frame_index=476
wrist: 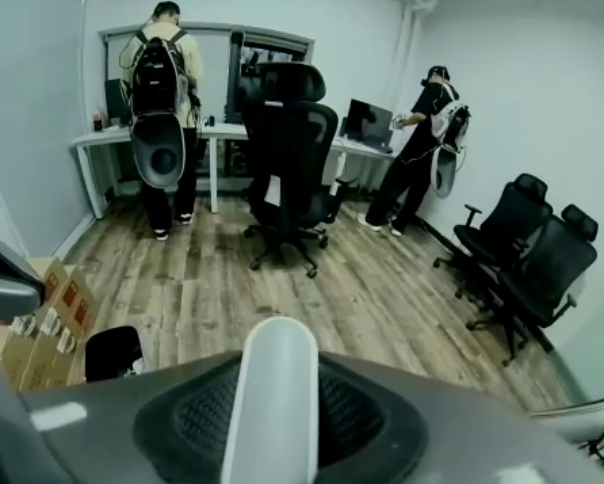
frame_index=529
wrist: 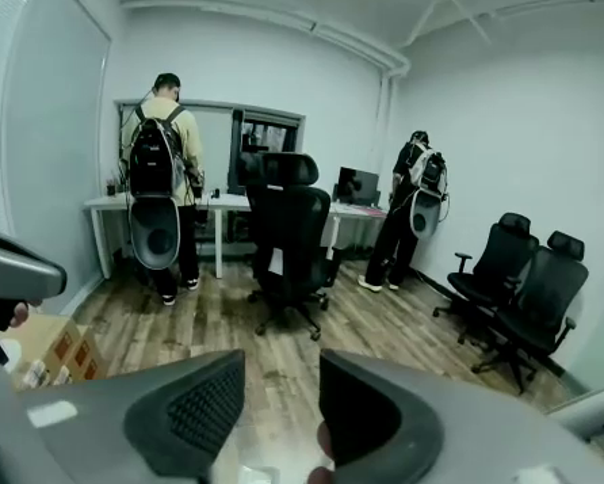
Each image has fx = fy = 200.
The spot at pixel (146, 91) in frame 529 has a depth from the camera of 157 centimetres.
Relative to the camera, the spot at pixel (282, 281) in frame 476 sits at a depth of 130 centimetres.
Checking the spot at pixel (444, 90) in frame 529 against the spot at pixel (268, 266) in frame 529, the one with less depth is the spot at pixel (268, 266) in frame 529.
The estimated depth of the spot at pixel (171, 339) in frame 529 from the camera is 109 centimetres.
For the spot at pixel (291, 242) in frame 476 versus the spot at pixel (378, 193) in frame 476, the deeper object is the spot at pixel (378, 193) in frame 476.
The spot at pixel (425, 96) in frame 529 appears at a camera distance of 225 centimetres.
